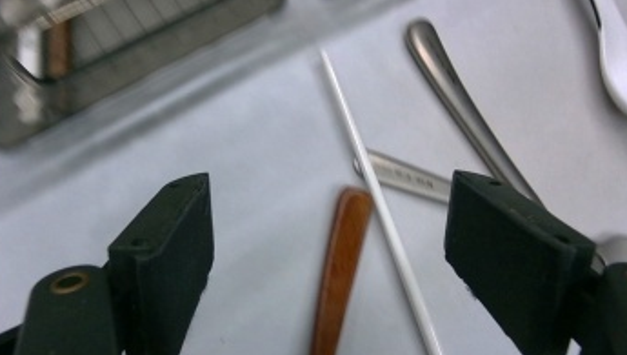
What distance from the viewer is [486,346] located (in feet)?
0.60

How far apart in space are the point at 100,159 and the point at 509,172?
0.630ft

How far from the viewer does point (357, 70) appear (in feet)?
0.66

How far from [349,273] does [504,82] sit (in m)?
0.14

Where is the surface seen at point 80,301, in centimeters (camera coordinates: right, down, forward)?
(-3.6, 1.9, 5.9)

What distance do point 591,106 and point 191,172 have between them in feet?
0.72

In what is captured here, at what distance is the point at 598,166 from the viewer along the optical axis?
0.711 feet

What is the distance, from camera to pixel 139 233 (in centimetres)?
7.1

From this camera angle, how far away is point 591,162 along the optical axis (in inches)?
8.51

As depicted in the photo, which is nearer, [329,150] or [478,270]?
[478,270]

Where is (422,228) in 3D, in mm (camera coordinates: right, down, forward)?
(51, 24, 188)

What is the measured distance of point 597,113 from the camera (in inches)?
8.85

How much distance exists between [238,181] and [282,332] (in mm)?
67

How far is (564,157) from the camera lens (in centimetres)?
21.3

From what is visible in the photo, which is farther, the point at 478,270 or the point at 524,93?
the point at 524,93

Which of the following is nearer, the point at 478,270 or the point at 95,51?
the point at 478,270

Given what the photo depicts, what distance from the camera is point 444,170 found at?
197mm

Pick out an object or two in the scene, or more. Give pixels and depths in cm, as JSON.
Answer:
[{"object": "white chopstick", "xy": [378, 206], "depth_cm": 18.5}, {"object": "brown wooden spoon", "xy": [337, 281], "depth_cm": 17.1}]
